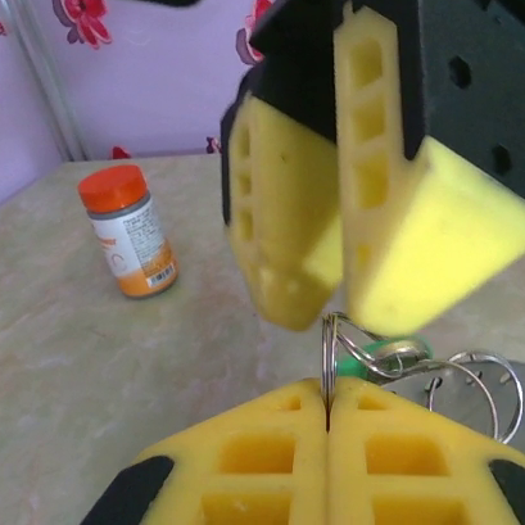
How long is the bottle near [114, 197] in actual size (inches)? No need to be exact. Answer in JSON. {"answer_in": 4}
width of the bottle near [114, 197] (inches)? No need to be exact. Answer in JSON. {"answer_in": 2}
Please report the distance between the lens and the bottle near [114, 197]. Report lengths in inches. No need to be exact. Answer in JSON. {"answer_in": 16}
